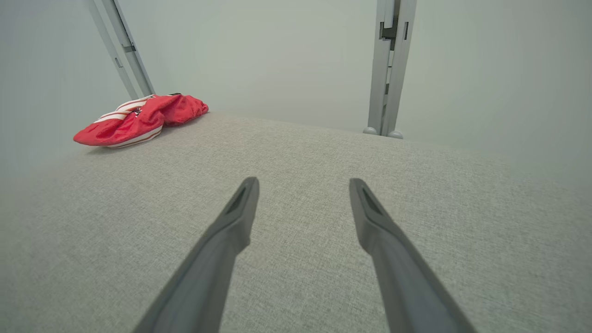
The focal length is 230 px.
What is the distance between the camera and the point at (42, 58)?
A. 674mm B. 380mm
A
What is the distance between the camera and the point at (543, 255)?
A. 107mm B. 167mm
B
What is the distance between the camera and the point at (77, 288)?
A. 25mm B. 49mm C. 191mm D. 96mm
C
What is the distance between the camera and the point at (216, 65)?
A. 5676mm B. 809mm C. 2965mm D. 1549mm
B
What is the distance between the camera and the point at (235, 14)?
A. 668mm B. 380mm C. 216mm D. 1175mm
A
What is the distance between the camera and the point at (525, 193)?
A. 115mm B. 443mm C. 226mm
C
